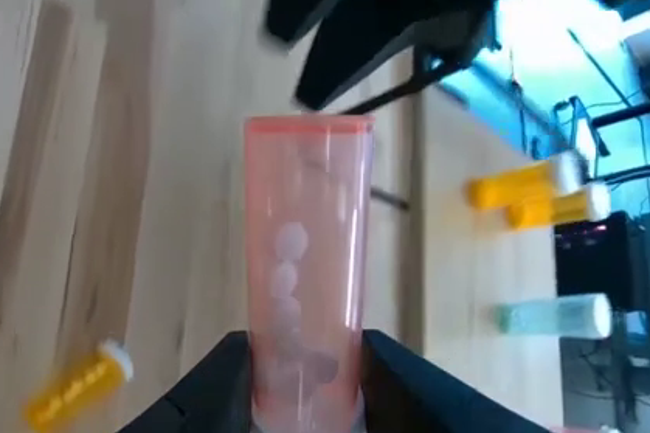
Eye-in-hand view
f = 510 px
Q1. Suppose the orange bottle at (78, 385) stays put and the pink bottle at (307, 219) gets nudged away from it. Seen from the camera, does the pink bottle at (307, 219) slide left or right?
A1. right

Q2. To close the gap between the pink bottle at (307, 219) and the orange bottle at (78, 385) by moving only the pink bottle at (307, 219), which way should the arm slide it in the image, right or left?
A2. left

